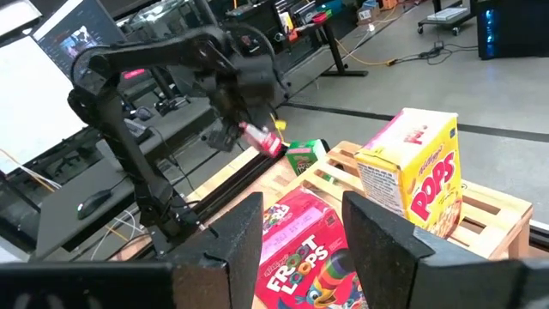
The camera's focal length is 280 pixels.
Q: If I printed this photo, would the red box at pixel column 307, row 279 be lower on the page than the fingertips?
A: yes
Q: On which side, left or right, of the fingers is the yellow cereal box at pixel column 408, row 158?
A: right
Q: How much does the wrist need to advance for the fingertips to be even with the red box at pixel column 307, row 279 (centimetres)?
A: 5.3 centimetres
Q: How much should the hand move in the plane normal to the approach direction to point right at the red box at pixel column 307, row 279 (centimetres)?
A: right by 0.9 centimetres, then down by 9.2 centimetres
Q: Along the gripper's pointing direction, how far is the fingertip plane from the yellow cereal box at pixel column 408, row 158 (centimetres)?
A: 8.0 centimetres
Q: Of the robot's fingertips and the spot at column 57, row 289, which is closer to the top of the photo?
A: the robot's fingertips
